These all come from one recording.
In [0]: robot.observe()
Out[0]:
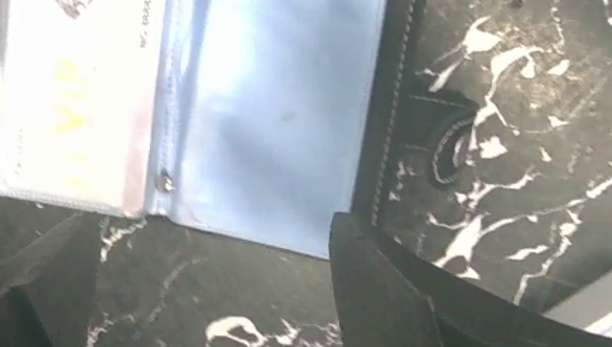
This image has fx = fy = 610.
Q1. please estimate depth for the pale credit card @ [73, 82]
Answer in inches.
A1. 8.0 inches.

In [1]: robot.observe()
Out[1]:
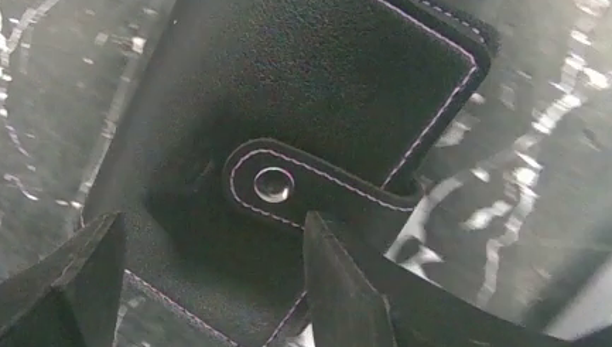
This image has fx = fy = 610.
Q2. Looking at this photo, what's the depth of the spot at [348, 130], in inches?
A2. 5.6 inches.

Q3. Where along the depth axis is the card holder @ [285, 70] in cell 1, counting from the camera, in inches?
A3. 5.5 inches.

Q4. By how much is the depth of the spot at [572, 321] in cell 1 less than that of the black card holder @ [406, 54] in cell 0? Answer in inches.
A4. 1.3 inches.

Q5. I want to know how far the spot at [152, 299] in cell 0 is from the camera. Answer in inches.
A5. 9.4 inches.

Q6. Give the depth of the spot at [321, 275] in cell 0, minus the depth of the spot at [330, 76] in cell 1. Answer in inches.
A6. 3.4 inches.

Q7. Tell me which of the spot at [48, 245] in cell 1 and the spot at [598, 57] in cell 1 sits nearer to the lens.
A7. The spot at [598, 57] in cell 1.

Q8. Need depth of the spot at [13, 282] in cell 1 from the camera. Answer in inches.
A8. 3.7 inches.

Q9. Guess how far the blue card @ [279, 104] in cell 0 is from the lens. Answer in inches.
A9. 8.0 inches.

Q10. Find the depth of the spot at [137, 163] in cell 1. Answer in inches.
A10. 6.2 inches.

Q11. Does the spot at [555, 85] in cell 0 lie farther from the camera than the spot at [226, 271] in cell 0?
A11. No.

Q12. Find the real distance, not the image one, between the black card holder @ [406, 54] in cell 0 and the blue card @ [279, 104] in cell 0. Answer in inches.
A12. 1.7 inches.

